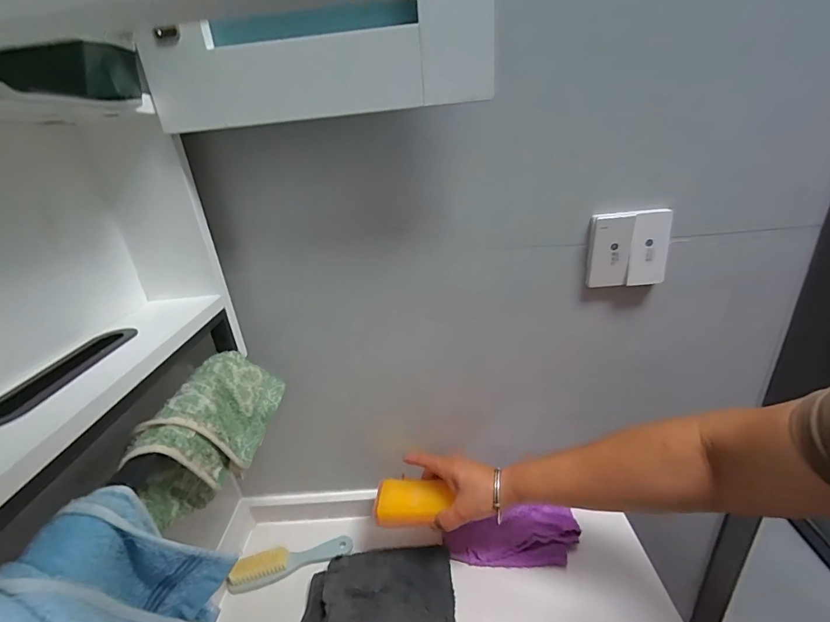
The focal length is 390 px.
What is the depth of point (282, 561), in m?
0.53
